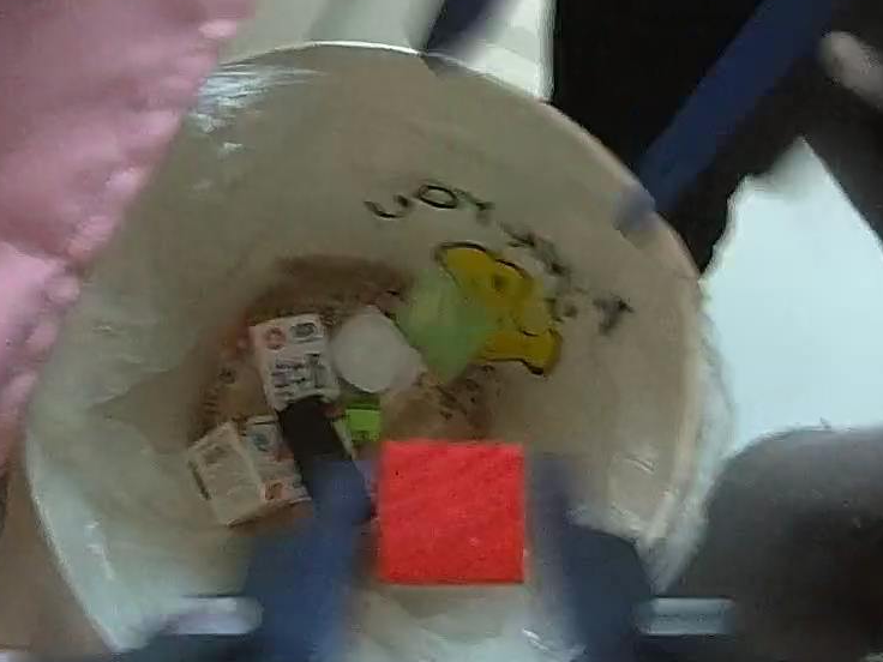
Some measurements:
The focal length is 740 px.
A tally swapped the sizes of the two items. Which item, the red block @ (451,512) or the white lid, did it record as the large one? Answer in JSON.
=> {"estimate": "the red block"}
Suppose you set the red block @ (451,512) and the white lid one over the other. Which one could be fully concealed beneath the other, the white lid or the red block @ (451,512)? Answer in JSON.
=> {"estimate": "the red block"}
